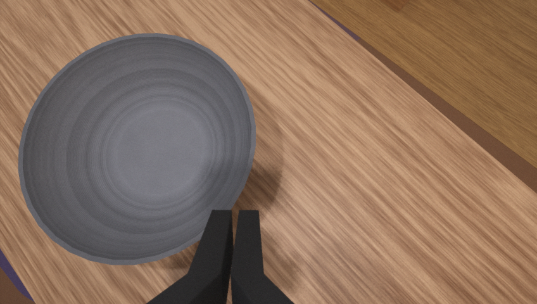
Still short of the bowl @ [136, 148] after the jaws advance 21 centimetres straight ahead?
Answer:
no
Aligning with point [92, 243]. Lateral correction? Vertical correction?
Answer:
left 9.7 centimetres, down 5.1 centimetres
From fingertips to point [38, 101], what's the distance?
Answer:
17.6 centimetres
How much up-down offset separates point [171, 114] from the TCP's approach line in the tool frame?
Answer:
up 0.6 centimetres
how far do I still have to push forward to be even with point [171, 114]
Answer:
12.8 centimetres
